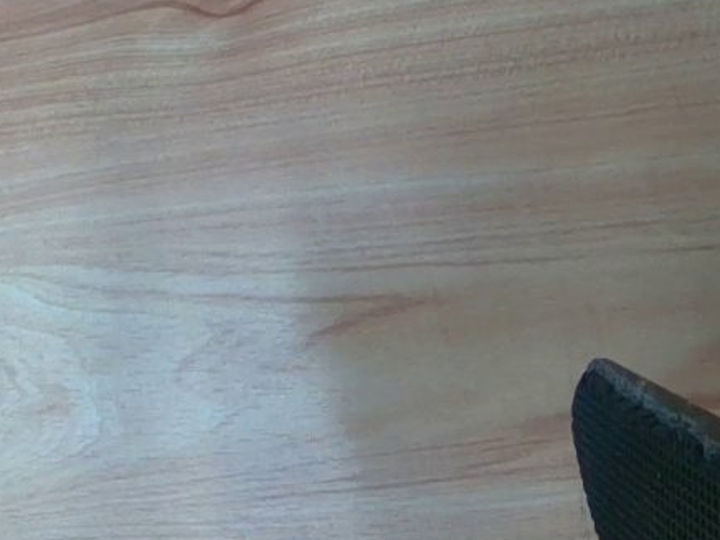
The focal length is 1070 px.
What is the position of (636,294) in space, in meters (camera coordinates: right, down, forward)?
(0.048, 0.004, 0.191)

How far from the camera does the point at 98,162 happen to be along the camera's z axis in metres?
0.221

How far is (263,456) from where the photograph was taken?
214mm

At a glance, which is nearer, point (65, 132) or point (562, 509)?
point (562, 509)

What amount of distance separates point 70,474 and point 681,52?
14.9 centimetres

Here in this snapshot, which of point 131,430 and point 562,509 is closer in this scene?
point 562,509

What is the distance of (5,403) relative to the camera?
9.11 inches

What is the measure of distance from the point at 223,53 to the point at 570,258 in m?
0.079

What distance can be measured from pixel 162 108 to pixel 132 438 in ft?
0.228

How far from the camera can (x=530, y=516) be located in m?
0.199

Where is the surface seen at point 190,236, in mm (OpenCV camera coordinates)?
(-35, -7, 216)

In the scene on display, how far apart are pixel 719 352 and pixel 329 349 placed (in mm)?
70

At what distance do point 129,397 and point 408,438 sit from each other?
0.060m

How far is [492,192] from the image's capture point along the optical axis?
0.648 feet

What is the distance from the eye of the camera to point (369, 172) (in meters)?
0.204

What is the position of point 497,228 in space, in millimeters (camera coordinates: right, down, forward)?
(25, -8, 198)

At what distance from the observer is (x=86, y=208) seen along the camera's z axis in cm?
22.2

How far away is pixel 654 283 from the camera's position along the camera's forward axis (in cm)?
19.0

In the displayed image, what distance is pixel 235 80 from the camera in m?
0.211
